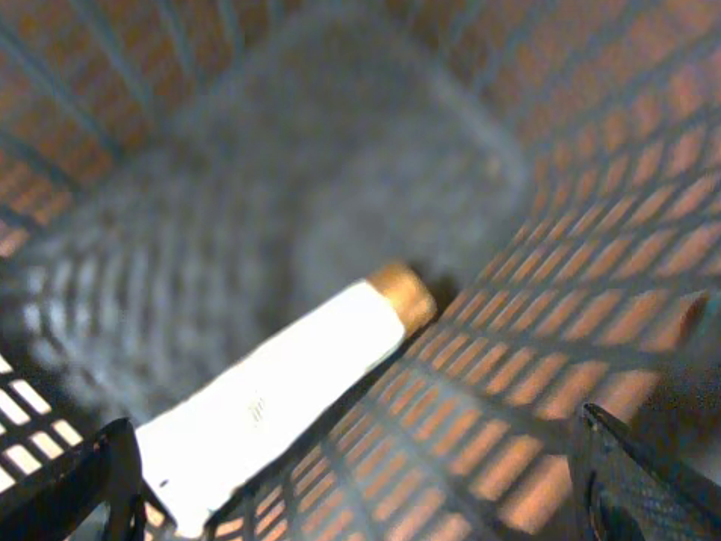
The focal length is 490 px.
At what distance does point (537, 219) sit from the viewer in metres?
0.344

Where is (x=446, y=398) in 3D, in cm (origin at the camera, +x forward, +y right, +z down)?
(24.5, 4.2, 6.3)

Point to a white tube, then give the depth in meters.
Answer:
(283, 378), 0.295 meters

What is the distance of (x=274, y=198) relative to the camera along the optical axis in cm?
35.2

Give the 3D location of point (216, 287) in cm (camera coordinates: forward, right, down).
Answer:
(34.0, -10.1, 1.2)

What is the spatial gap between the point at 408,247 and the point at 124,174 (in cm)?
20.6

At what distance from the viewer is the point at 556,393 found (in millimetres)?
183

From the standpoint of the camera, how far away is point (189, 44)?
29.3 centimetres

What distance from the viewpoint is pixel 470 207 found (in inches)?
14.74

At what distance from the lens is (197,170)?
34.5 centimetres

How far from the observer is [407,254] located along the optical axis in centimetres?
36.3

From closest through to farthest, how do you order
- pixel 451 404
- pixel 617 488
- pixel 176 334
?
pixel 617 488 → pixel 451 404 → pixel 176 334

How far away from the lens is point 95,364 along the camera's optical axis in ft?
1.059

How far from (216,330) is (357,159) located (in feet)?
0.523

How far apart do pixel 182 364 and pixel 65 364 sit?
0.076 meters

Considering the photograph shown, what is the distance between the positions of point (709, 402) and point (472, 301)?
192mm

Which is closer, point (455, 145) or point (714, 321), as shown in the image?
point (714, 321)

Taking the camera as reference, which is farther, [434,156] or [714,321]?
[434,156]
